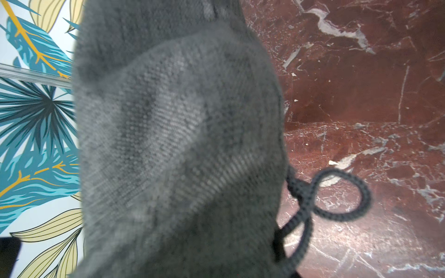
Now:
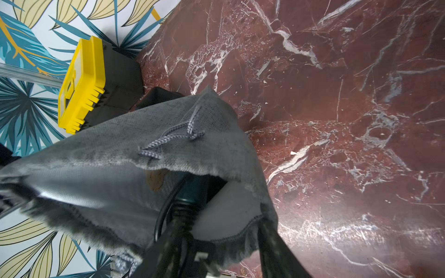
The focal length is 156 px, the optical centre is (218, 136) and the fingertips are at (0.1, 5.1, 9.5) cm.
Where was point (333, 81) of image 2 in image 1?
[393, 69]
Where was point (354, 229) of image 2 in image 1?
[425, 270]
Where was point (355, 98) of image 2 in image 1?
[429, 91]
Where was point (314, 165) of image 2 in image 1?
[363, 179]
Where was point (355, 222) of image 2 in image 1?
[428, 261]
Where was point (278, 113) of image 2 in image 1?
[312, 112]
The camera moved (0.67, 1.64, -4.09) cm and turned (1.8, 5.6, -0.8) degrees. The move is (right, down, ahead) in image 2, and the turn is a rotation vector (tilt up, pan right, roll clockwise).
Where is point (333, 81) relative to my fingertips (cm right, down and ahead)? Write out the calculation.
Same point in image 1: (393, 69)
Lens distortion: small
Corrected for the turn = (393, 69) rotated by (-1.8, -5.6, 0.8) degrees = (361, 83)
Parallax in x = 361 - 333 = 28 px
Pixels from centre = 361 - 218 = 143 px
Depth = (focal length * move right - pixels from centre * move ahead) / parallax = (156 * 0.67 - 143 * (-4.09)) / 28 = (104.52 - (-584.87)) / 28 = 689.39 / 28 = 24.6 cm
Right of the camera: about 18.1 cm
Down from the camera: about -8.2 cm
From the fingertips = (right, down, depth) - fingertips = (18.1, -8.2, 24.6) - (0.1, 5.1, 9.5) = (18.0, -13.3, 15.1) cm
Would the fingertips close on that exact spot? no
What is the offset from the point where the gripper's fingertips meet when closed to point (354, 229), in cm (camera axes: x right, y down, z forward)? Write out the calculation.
Same point in image 1: (425, 270)
Lens distortion: small
Corrected for the turn = (425, 270) rotated by (-1.8, -5.6, 0.8) degrees = (390, 265)
Parallax in x = 390 - 354 = 36 px
Pixels from centre = 390 - 218 = 172 px
Depth = (focal length * move right - pixels from centre * move ahead) / parallax = (156 * 0.67 - 172 * (-4.09)) / 36 = (104.52 - (-703.48)) / 36 = 808 / 36 = 22.4 cm
Right of the camera: about 19.5 cm
Down from the camera: about 12.5 cm
From the fingertips = (right, down, depth) - fingertips = (19.5, 12.5, 22.4) - (0.1, 5.1, 9.5) = (19.4, 7.4, 12.9) cm
Would the fingertips close on that exact spot? no
